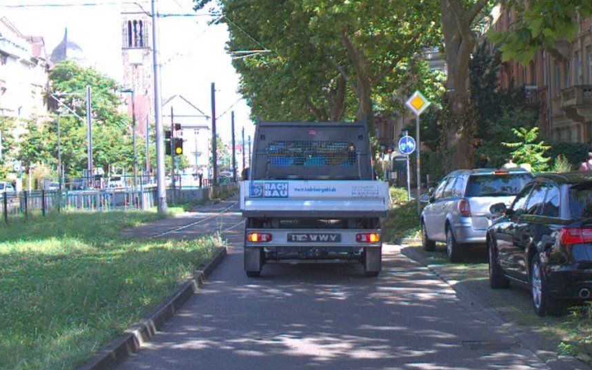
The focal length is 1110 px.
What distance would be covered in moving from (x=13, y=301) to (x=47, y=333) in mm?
3243

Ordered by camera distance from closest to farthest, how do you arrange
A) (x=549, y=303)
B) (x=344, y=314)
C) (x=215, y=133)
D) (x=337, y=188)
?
(x=549, y=303) < (x=344, y=314) < (x=337, y=188) < (x=215, y=133)

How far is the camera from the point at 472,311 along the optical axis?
12.7 metres

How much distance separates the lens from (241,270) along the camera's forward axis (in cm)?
1805

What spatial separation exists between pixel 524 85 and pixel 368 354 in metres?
59.5

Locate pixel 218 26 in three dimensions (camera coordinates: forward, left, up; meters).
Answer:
(50.62, 3.52, 6.92)

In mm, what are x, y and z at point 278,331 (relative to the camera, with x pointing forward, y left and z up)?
(11103, 176, -1398)

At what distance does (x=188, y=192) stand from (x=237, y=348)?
4677cm

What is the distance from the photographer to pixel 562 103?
56799 millimetres

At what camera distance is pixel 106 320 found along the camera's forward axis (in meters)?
11.0

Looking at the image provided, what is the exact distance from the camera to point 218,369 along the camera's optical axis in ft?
29.4

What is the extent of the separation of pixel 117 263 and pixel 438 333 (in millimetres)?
8831

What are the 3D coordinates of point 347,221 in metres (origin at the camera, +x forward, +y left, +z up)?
(15.75, -0.74, -0.49)

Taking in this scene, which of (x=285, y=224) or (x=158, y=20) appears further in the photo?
(x=158, y=20)

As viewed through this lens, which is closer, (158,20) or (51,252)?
(51,252)

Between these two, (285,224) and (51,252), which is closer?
(285,224)

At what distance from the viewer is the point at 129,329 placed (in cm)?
1049

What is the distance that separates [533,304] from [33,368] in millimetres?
6555

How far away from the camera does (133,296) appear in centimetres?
1337

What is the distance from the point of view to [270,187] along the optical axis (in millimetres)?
15086

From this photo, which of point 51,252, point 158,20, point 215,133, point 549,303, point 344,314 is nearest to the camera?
point 549,303

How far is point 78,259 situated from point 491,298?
8727 millimetres

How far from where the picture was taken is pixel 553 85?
63.3m
